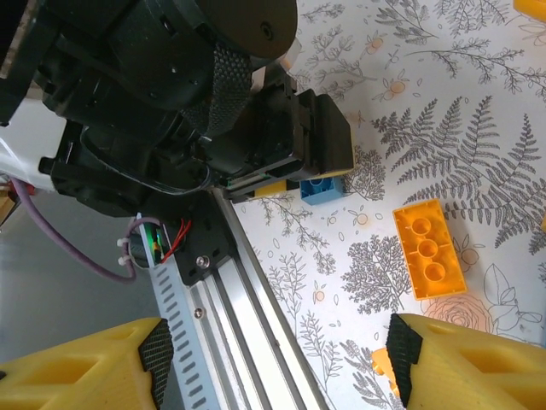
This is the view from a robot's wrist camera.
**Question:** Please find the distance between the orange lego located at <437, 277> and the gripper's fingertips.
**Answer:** 6 inches.

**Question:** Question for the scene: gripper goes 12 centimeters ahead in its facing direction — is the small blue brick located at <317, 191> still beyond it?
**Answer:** Yes.

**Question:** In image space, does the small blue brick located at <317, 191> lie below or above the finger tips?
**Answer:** Above.

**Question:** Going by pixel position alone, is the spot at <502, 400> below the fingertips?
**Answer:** Yes.

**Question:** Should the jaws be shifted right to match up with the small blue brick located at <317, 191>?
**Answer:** Yes.

